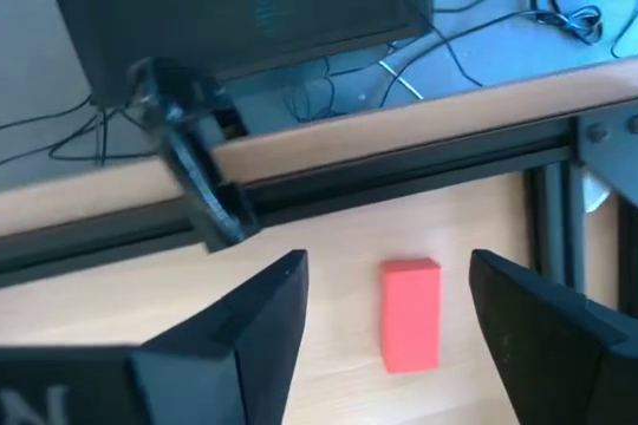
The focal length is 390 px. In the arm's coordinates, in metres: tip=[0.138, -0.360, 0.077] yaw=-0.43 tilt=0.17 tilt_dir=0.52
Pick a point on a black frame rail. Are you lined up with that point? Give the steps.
Black frame rail: at (360, 177)
Going straight down, the gripper lands at: (350, 213)
Error right in the picture ≈ 0.003 m
Error up in the picture ≈ 0.019 m
Picture right, in the arm's axes = (cos(yaw), sin(yaw)) = (cos(-0.43), sin(-0.43)) = (0.909, -0.417)
Picture up, in the arm's axes = (-sin(yaw), cos(yaw)) = (0.417, 0.909)
Move = error right · picture right + error up · picture up = 0.003 · (0.909, -0.417) + 0.019 · (0.417, 0.909) = (0.011, 0.016) m
New position = tip + move = (0.138, -0.360) + (0.011, 0.016) = (0.149, -0.344) m
Length of the move = √(0.011² + 0.016²) = 0.019 m
Lined up (within 0.02 m)? 0.019 < 0.02, so yes
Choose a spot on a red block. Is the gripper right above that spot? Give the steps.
Red block: at (408, 314)
Going straight down, the gripper lands at: (350, 213)
Error right in the picture ≈ 0.029 m
Error up in the picture ≈ -0.051 m
Picture right, in the arm's axes = (cos(yaw), sin(yaw)) = (cos(-0.43), sin(-0.43)) = (0.909, -0.417)
Picture up, in the arm's axes = (-sin(yaw), cos(yaw)) = (0.417, 0.909)
Move = error right · picture right + error up · picture up = 0.029 · (0.909, -0.417) + (-0.051) · (0.417, 0.909) = (0.005, -0.058) m
New position = tip + move = (0.138, -0.360) + (0.005, -0.058) = (0.143, -0.418) m
Length of the move = √(0.005² + (-0.058)²) = 0.058 m
Lined up (within 0.02 m)? 0.058 ≥ 0.02, so no
